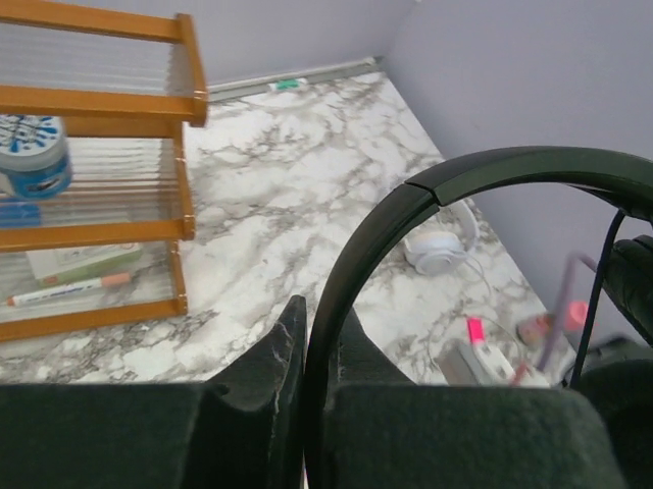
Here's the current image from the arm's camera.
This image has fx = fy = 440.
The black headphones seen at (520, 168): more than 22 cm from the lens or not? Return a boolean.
False
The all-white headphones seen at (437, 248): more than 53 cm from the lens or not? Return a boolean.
True
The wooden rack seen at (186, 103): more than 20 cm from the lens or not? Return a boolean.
True
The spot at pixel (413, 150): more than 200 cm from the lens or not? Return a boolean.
False
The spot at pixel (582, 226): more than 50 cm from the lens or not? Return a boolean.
True
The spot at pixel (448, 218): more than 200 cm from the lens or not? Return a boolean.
False
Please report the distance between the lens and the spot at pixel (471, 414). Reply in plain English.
3.1 cm.
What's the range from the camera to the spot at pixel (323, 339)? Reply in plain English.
Estimated at 9.8 cm.
